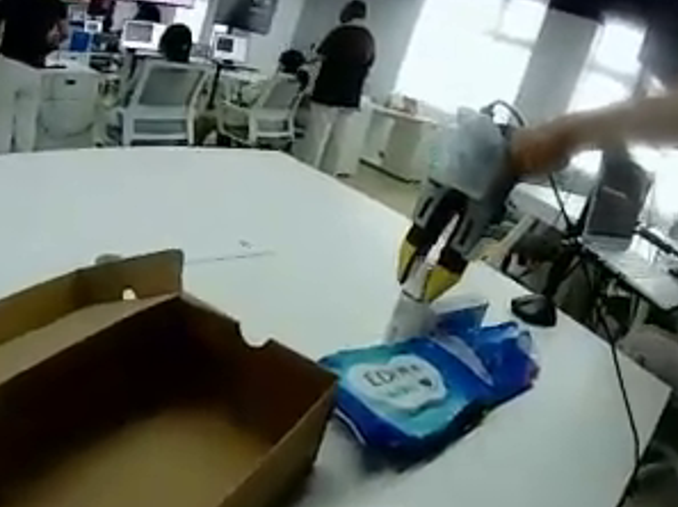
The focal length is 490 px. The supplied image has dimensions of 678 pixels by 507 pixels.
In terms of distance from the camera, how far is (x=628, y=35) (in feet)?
11.71

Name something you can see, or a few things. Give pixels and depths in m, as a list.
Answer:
- open shoe box (74, 462): 0.287 m

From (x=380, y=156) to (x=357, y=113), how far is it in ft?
3.32

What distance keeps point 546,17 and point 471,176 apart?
472.9 cm

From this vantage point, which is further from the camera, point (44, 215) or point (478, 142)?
point (44, 215)

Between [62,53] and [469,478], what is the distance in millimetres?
5368

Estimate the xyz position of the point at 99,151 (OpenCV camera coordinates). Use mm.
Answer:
(-551, -251, 1002)

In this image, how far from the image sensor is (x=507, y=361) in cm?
52.0

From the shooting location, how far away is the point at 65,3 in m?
2.10

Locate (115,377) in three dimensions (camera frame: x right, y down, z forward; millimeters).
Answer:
(-171, 89, 329)

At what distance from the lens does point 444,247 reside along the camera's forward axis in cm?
48.9

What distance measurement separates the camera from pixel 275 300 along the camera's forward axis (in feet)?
1.93

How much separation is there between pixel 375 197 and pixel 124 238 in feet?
10.97

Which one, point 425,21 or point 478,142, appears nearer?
point 478,142

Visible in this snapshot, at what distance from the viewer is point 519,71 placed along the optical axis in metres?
4.32

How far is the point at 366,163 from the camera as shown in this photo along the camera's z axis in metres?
4.91

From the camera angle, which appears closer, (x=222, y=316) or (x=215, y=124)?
(x=222, y=316)

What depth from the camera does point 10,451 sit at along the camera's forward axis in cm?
24.2
